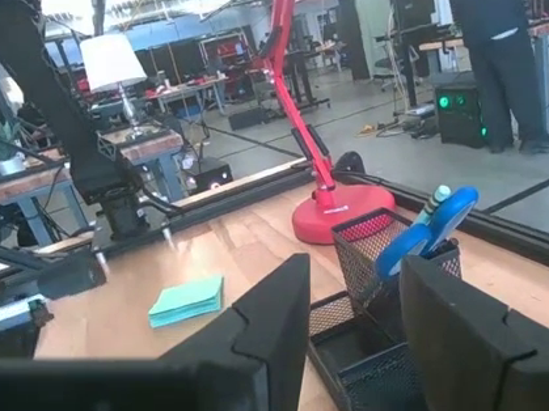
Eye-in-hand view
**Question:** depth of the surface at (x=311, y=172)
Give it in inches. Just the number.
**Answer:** 32.4

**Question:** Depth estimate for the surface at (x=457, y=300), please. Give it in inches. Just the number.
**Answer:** 2.9

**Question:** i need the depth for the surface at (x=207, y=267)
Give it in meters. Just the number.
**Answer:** 0.585

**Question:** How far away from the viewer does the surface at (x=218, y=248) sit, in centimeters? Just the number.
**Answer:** 63.8

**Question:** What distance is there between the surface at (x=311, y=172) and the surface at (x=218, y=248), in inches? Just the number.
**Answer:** 10.7

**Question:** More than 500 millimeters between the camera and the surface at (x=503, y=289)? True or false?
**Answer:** False.

